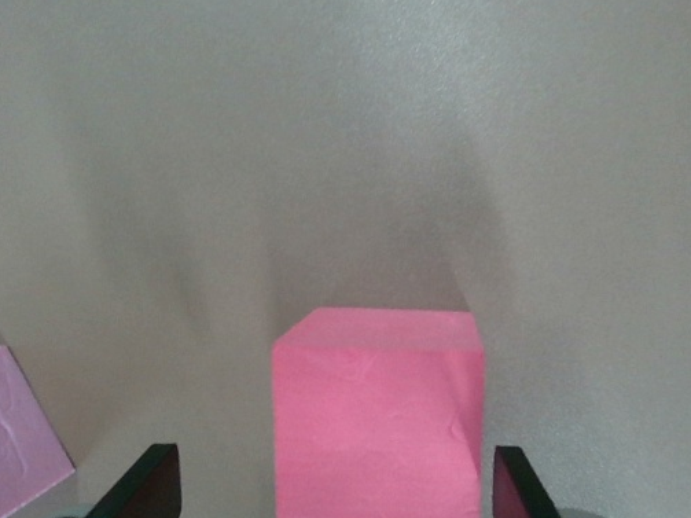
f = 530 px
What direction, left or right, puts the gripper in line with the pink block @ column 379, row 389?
right
